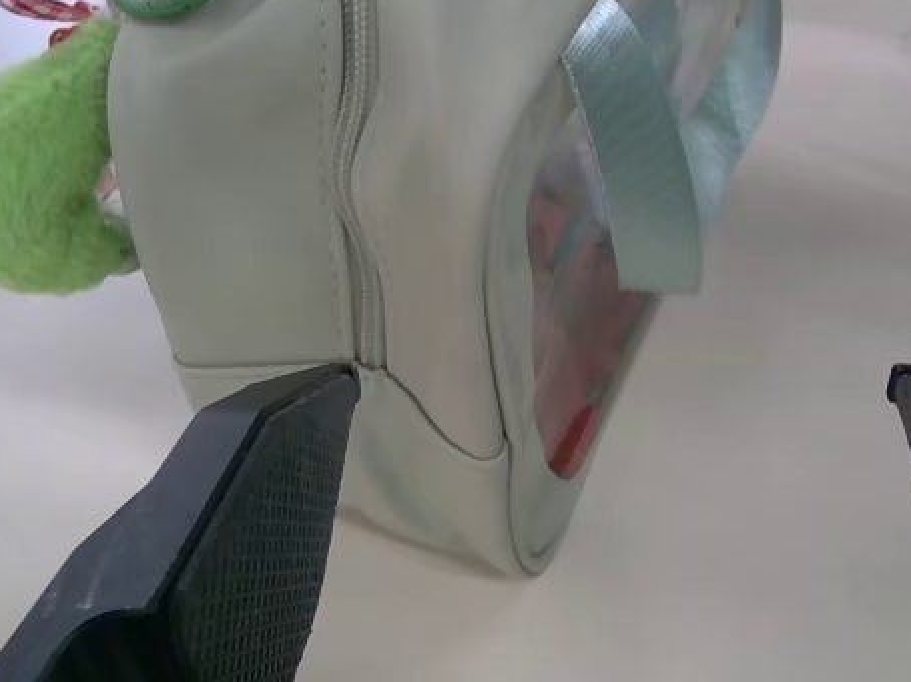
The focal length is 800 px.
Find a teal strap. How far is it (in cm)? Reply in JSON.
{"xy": [655, 213], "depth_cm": 17.5}
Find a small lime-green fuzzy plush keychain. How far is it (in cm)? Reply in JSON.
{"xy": [25, 221], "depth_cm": 14.0}
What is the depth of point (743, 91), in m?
0.263
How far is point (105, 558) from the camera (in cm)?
6.1
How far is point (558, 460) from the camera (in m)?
0.207
